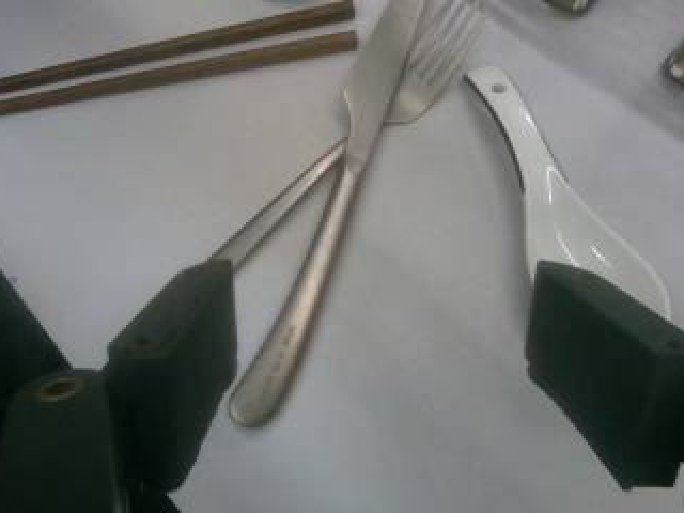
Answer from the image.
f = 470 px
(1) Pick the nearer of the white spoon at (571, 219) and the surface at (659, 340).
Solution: The surface at (659, 340).
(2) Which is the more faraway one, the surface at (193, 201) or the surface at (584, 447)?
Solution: The surface at (193, 201).
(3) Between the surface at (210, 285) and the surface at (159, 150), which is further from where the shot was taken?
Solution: The surface at (159, 150).
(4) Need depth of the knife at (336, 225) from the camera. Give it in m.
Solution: 0.187m.
